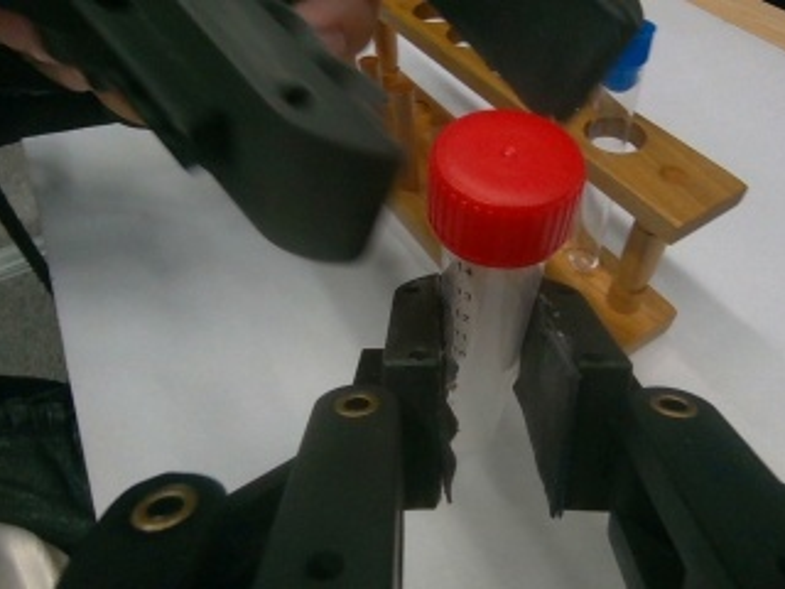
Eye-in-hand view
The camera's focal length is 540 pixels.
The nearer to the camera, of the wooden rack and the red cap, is the red cap.
